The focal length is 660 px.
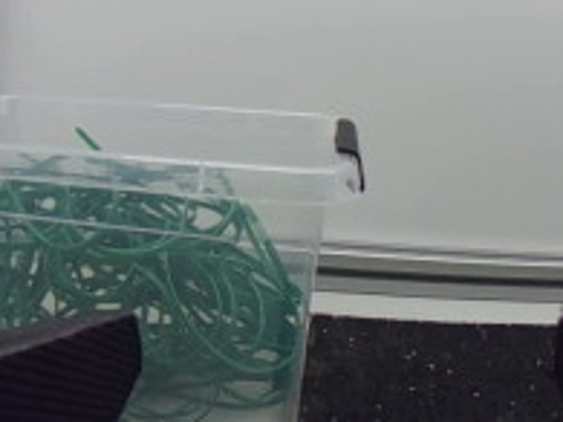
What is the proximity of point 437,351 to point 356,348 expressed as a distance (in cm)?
6.1

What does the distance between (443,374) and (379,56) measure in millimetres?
301

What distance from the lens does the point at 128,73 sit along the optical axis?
24.34 inches

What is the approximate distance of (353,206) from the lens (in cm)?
63.5

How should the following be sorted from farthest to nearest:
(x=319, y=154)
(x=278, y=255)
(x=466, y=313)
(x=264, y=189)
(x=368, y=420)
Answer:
1. (x=466, y=313)
2. (x=319, y=154)
3. (x=368, y=420)
4. (x=278, y=255)
5. (x=264, y=189)

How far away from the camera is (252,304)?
32.9cm

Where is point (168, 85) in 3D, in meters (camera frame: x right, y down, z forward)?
(-0.110, -0.120, 0.617)

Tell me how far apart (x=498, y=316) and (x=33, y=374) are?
548mm

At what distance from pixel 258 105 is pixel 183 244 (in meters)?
0.316

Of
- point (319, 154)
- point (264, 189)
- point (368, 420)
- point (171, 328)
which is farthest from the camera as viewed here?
point (319, 154)

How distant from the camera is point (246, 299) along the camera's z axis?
328 mm

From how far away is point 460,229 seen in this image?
2.072 feet

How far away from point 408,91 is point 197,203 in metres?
0.349

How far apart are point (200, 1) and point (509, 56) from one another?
29.8cm

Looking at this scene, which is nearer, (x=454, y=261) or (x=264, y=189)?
(x=264, y=189)

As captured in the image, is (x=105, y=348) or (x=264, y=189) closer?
(x=105, y=348)

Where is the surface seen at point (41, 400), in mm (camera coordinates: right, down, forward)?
(-31, 25, 78)

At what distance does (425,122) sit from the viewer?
0.606m

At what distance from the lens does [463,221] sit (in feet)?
2.063

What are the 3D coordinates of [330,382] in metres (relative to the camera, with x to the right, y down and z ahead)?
(0.031, 0.115, 0.427)

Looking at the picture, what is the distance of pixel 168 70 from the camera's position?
61.4 cm

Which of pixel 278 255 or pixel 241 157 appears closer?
pixel 278 255

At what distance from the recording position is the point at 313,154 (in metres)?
0.464
